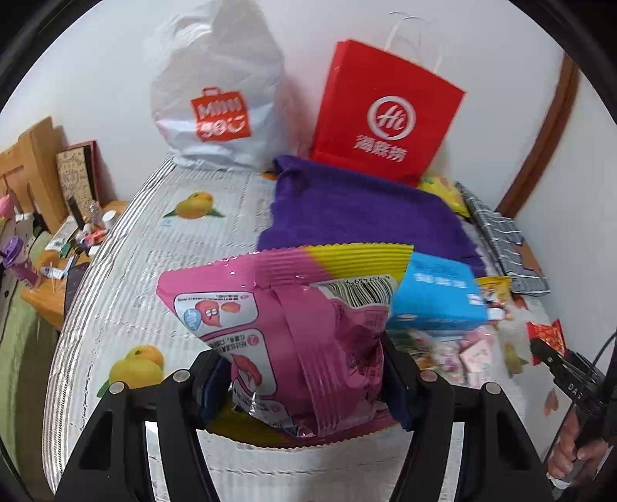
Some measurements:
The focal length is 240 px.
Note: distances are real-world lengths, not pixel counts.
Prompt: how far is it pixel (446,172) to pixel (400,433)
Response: 630mm

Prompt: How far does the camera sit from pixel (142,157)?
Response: 455mm

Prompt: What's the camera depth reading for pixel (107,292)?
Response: 194mm

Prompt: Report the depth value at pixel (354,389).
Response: 69mm

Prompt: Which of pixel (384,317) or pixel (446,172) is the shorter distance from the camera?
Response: Pixel (384,317)

